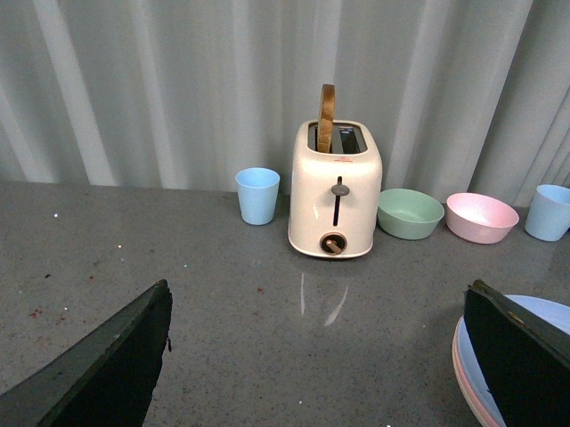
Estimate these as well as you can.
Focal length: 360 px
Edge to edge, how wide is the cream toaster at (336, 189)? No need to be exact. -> 13 centimetres
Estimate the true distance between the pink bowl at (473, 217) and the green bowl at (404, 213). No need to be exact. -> 13 centimetres
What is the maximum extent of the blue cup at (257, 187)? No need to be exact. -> 11 centimetres
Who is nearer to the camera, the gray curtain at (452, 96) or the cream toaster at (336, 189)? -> the cream toaster
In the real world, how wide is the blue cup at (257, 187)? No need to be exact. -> 7 centimetres
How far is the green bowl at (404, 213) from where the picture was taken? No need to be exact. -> 70 centimetres
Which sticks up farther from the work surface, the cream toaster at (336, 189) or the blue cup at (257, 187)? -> the cream toaster
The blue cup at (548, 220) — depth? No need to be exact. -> 62 centimetres
